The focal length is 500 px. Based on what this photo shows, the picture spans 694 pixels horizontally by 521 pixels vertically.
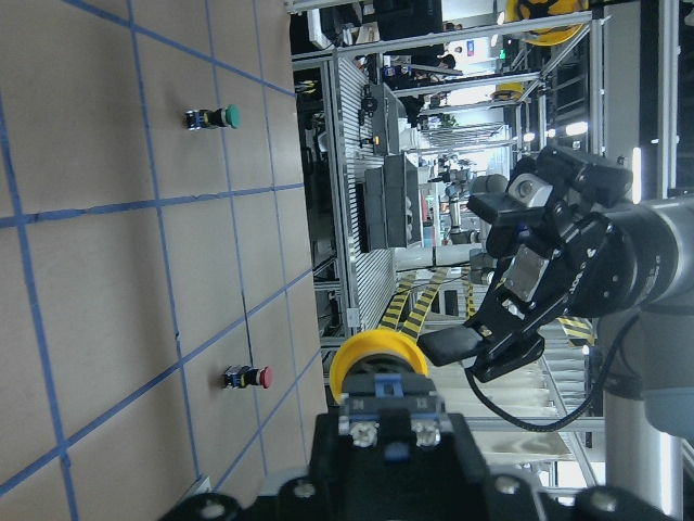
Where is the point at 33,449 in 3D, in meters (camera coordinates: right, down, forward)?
(-0.314, 0.185, 0.496)

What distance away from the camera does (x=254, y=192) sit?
3.519 feet

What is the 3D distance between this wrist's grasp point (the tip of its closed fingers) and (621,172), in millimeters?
218

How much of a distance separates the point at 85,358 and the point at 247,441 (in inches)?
19.02

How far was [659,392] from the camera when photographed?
1.331 ft

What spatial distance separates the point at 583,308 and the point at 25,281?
50.4 cm

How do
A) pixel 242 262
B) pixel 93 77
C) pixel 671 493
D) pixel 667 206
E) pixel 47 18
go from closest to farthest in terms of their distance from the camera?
pixel 667 206 < pixel 671 493 < pixel 47 18 < pixel 93 77 < pixel 242 262

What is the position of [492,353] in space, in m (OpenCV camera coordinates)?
(0.092, 0.058, 0.324)

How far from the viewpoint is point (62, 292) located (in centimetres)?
54.3

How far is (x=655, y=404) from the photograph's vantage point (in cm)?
41.2

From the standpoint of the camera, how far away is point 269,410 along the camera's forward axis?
109.3cm

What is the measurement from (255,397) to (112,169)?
0.564 meters

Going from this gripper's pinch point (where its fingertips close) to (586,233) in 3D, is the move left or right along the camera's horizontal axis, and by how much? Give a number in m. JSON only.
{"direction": "right", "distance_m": 0.128}

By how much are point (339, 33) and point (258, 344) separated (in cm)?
148.0

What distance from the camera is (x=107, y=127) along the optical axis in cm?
62.9

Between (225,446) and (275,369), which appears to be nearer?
(225,446)

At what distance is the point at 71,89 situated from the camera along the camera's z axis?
0.571 m

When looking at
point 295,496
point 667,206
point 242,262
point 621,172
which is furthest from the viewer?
point 242,262

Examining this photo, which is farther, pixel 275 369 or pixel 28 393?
pixel 275 369

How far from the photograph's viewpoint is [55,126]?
21.52 inches

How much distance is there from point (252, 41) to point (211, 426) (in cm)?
80.4

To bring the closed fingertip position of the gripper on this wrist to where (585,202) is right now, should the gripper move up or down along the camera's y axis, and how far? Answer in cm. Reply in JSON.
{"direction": "up", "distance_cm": 9.3}

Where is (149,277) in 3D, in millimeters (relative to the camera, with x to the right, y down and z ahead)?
(-278, 20, 697)

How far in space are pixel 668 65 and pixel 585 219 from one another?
123.8 centimetres

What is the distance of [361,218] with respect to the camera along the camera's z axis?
89.96 inches

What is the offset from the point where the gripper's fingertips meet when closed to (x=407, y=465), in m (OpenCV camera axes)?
(0.002, -0.007, -0.036)

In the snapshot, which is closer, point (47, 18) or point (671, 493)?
point (671, 493)
